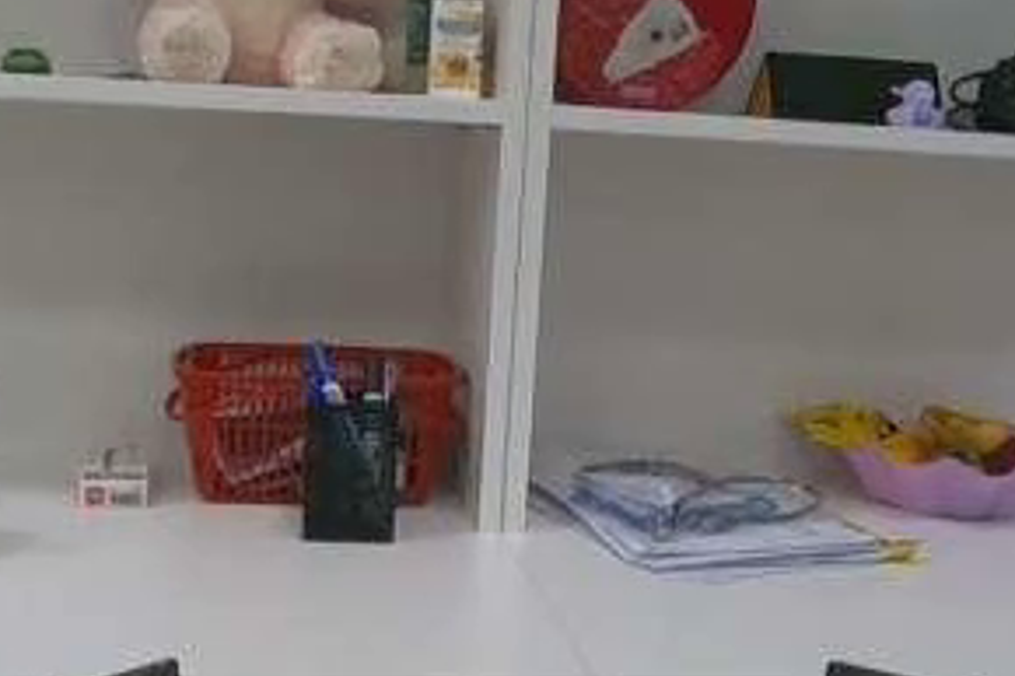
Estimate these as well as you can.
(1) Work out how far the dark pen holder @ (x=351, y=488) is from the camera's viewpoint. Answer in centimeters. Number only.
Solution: 106.4
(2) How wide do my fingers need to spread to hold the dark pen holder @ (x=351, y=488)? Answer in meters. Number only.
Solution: 0.070
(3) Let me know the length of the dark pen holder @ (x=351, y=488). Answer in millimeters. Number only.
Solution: 108
